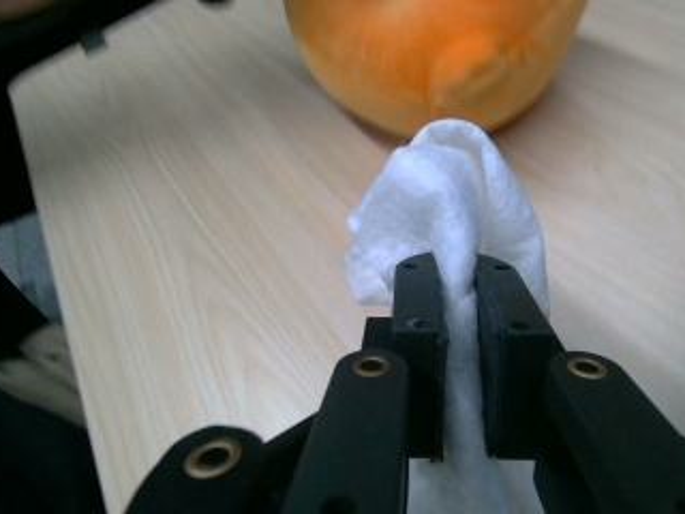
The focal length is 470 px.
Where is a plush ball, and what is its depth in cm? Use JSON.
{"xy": [418, 61], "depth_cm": 18.4}
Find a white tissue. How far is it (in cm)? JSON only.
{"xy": [444, 206], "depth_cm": 10.4}
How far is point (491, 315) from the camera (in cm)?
8.1
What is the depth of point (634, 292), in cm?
17.2
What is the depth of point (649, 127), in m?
0.217
